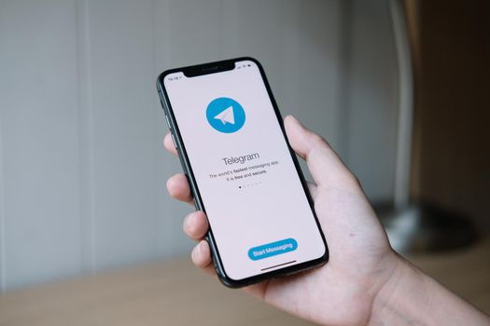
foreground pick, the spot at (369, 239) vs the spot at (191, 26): the spot at (369, 239)
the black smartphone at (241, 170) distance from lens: 635 mm
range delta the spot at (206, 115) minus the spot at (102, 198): -123 mm
